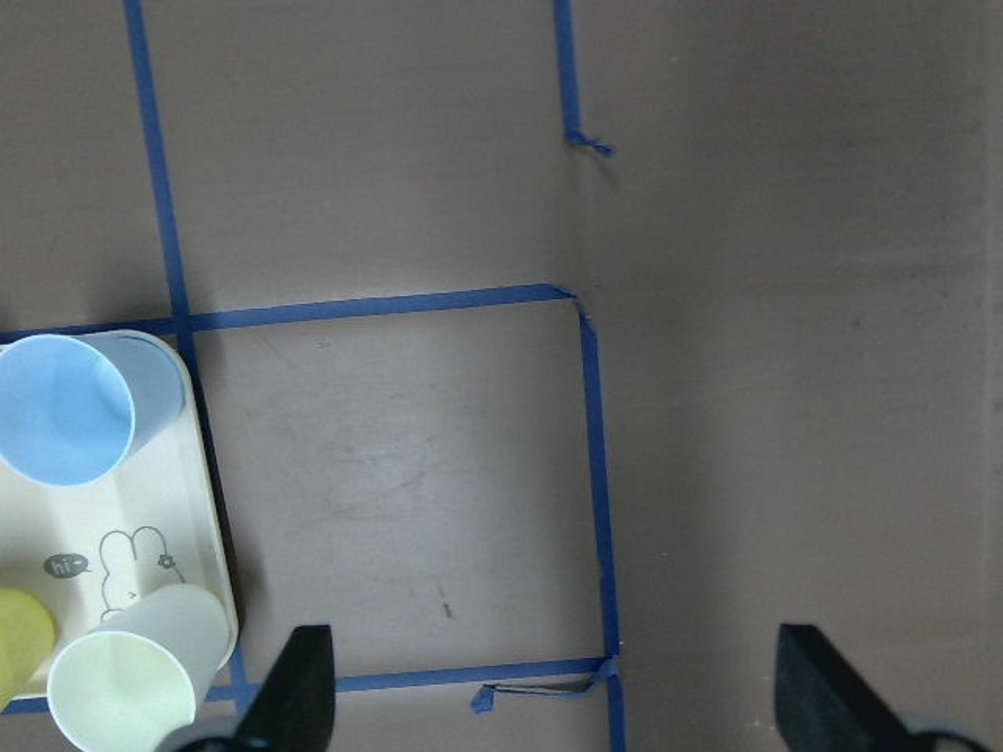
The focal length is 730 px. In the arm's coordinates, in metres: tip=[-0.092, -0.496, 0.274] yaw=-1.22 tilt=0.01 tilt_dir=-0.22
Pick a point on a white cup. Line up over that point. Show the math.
White cup: pixel (130, 682)
Spot straight below the gripper: (526, 425)
Gap right in the image ≈ -0.240 m
Gap up in the image ≈ -0.146 m
Image right, in the arm's axes = (cos(yaw), sin(yaw)) = (cos(-1.22), sin(-1.22)) = (0.344, -0.939)
Image up, in the arm's axes = (-sin(yaw), cos(yaw)) = (0.939, 0.344)
Move = gap right × image right + gap up × image up = -0.240 × (0.344, -0.939) + (-0.146) × (0.939, 0.344) = (-0.220, 0.175) m
Target = tip + move = (-0.092, -0.496) + (-0.220, 0.175) = (-0.312, -0.321) m
Length of the move = √((-0.220)² + 0.175²) = 0.281 m
Lined up already (within 0.02 m)? 0.281 ≥ 0.02, so no
